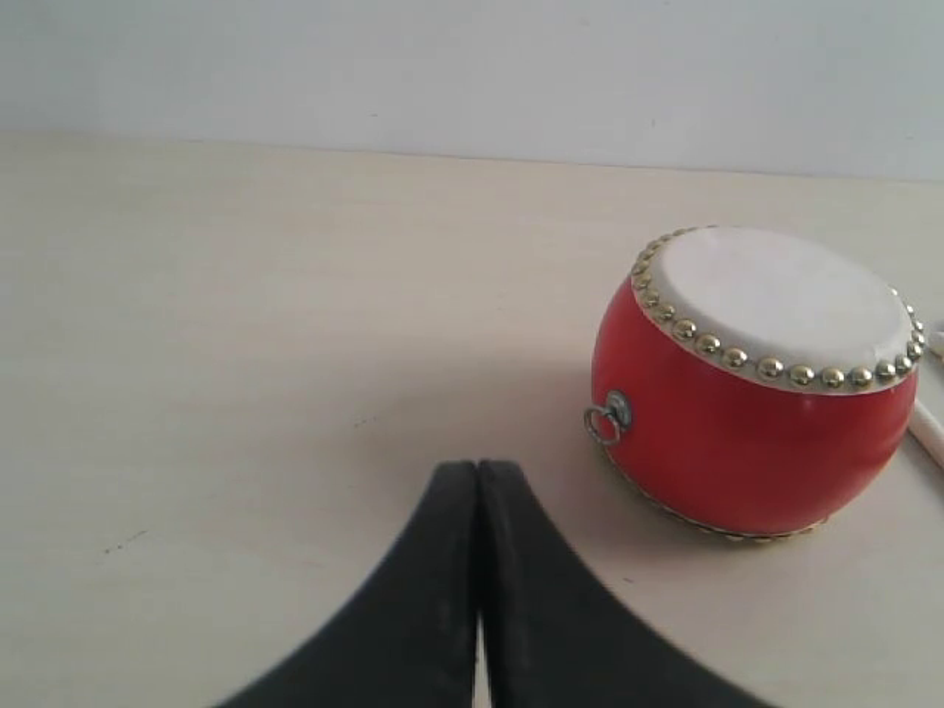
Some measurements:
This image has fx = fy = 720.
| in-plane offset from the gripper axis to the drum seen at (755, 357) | 10.8 cm to the right, 4.0 cm down |
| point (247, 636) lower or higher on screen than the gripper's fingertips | lower |
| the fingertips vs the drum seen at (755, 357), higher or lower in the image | lower |
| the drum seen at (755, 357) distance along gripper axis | 15.6 cm |
